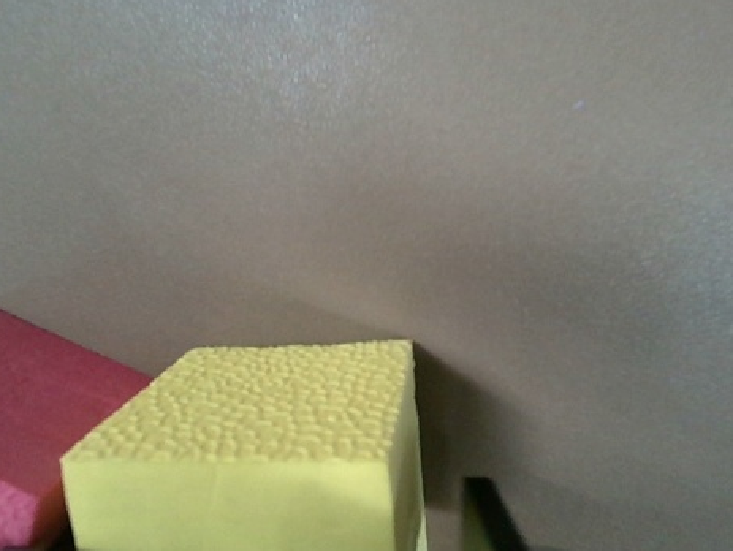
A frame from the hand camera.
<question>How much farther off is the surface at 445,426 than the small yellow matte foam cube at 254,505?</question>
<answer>About 57 millimeters further away.</answer>
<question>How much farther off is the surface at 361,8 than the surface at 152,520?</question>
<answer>About 35 millimeters further away.</answer>
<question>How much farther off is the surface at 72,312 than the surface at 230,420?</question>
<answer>About 49 millimeters further away.</answer>
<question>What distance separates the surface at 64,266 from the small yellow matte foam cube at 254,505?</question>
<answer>About 98 millimeters apart.</answer>
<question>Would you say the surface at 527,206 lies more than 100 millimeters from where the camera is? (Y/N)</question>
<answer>Y.</answer>
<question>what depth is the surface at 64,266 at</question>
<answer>I'd estimate 164 millimeters.</answer>
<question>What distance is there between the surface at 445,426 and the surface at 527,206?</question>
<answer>About 59 millimeters, straight-line.</answer>
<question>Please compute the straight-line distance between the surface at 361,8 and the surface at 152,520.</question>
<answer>They're about 115 millimeters apart.</answer>
